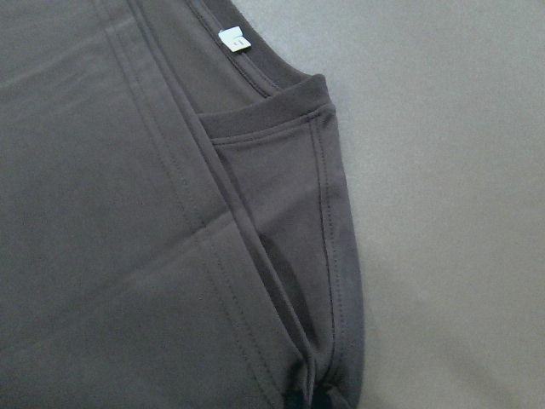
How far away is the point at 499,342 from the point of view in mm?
157

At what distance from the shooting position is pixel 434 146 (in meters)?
0.194

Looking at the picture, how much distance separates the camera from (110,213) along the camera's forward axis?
19.7 cm

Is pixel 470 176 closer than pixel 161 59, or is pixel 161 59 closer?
pixel 470 176

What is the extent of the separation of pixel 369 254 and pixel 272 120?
8.5 centimetres

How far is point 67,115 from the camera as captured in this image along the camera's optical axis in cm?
22.5

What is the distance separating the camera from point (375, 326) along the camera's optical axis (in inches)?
6.46

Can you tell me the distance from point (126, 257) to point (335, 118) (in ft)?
0.408

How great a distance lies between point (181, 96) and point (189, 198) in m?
0.064

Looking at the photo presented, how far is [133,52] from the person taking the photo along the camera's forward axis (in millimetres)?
239

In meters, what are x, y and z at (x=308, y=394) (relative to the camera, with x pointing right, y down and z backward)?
(0.014, 0.075, -0.153)

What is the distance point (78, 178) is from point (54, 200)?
0.054 ft

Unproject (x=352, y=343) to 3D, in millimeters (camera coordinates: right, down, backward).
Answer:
(33, 58, -162)

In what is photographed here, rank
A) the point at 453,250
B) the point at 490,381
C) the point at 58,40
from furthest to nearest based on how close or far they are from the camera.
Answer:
the point at 58,40
the point at 453,250
the point at 490,381

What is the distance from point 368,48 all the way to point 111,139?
0.496 ft

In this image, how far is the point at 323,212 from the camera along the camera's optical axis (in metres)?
0.185

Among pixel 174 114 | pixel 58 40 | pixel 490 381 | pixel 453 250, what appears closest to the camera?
pixel 490 381

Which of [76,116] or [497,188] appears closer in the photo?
[497,188]

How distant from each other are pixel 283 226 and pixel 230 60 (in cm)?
10.7

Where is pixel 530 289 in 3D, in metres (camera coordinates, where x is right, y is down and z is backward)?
(0.107, 0.036, -0.163)

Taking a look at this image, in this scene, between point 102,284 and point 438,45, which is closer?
point 102,284

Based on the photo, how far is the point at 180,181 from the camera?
200 millimetres

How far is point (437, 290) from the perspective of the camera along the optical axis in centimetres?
16.7
